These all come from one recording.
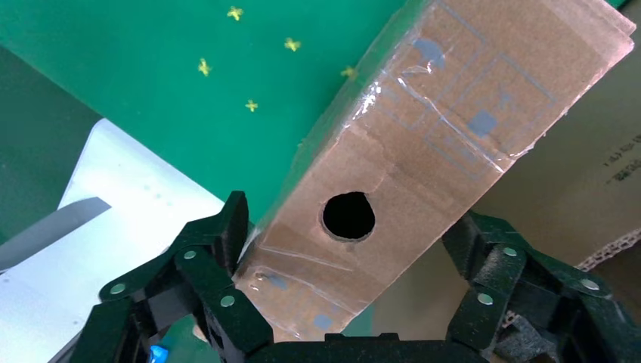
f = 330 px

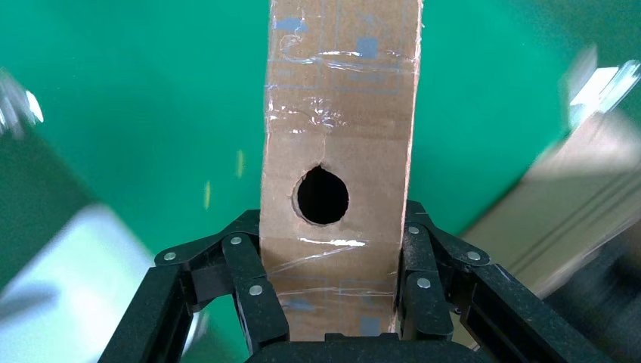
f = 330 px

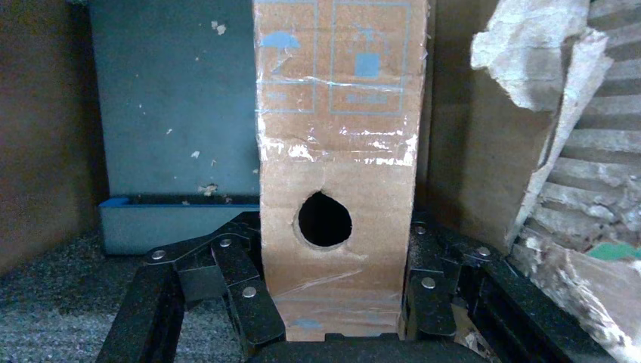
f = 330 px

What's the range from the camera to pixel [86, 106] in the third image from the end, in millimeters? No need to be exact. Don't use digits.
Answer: four hundred eight millimetres
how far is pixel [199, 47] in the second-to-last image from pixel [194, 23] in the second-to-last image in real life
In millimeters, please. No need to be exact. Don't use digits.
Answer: thirty-five millimetres
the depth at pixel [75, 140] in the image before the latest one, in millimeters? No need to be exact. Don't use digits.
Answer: four hundred ninety-five millimetres
